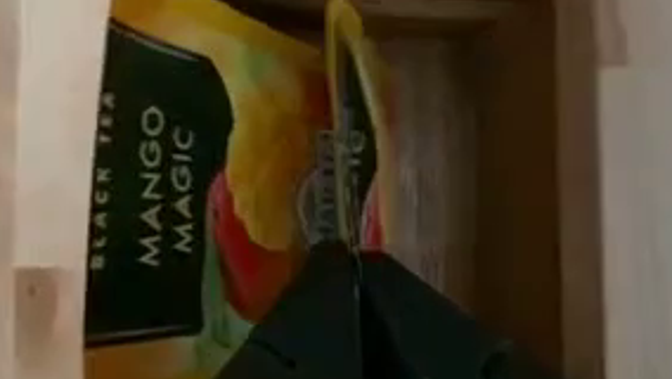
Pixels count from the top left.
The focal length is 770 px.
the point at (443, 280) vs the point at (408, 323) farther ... The point at (443, 280).
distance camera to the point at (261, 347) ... 7.6 centimeters.
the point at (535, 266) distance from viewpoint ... 18.2 centimeters.
